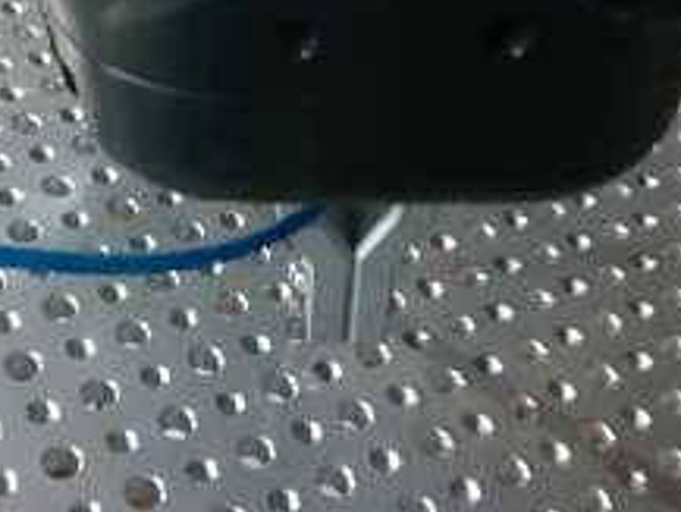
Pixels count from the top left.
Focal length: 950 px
Prompt: depth check: pixel (277, 321) beyond pixel (105, 453)? Return JSON.
Response: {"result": true}

Prompt: In this picture, how far from the camera is pixel (139, 234), in cm? Return JSON.
Response: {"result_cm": 26.5}

Prompt: camera to pixel (29, 205) distance pls
Report lengths in cm. Return JSON.
Response: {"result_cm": 26.2}

Prompt: How far away does pixel (299, 353) sit from the point where this was shot, in cm? Return JSON.
Response: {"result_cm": 25.0}

Prompt: i need the depth for pixel (189, 205)
Report lengths in cm. Return JSON.
Response: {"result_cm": 27.6}

